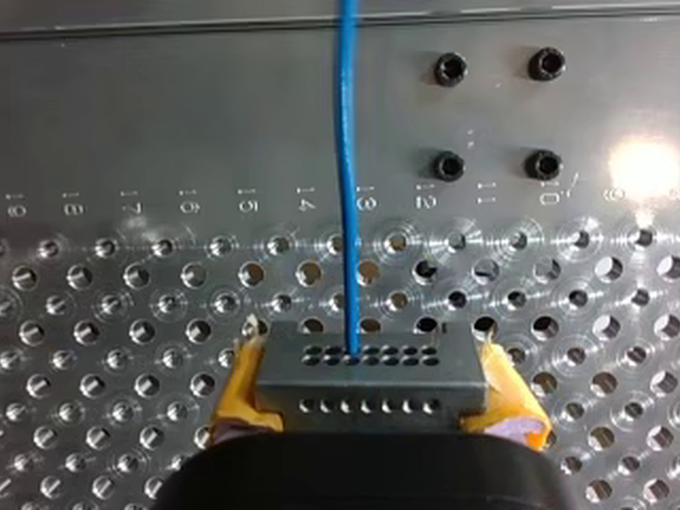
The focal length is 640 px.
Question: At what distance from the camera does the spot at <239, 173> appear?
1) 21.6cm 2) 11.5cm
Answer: 1) 21.6cm

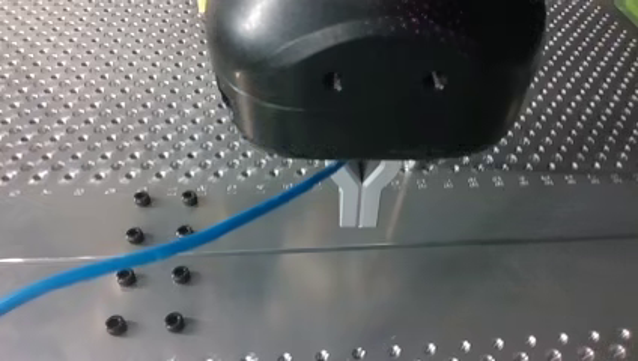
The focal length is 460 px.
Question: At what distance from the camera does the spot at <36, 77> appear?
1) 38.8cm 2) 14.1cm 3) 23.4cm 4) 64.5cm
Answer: 1) 38.8cm

